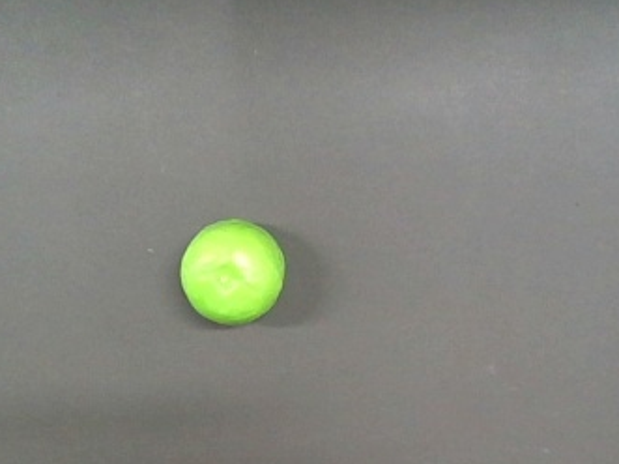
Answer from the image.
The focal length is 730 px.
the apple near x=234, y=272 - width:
8 cm.
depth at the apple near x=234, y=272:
51 cm.
